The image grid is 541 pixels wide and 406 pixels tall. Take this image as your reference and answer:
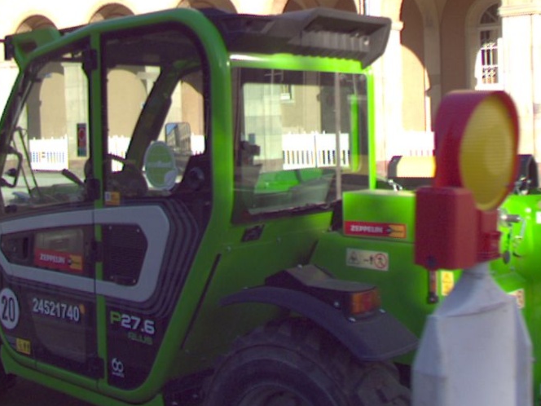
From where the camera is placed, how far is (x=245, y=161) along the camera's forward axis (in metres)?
3.52

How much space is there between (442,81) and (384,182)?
225cm

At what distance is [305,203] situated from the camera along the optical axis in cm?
319

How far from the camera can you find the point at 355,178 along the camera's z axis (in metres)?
3.44

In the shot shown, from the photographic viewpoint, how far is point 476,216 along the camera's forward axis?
2883mm

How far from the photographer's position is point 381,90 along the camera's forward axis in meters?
3.59

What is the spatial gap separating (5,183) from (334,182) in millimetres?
1655

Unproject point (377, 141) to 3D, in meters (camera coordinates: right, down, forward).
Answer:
(0.45, -0.26, 3.56)

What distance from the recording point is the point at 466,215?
114 inches

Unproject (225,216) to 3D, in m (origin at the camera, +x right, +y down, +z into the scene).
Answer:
(-0.25, 0.07, 4.25)

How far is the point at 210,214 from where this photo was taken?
425cm

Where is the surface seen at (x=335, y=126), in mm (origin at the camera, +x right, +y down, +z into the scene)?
(260, -310, 3377)

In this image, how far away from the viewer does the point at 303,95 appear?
324 centimetres

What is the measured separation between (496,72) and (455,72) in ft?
0.22

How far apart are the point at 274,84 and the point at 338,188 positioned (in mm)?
594

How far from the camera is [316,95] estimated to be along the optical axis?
128 inches
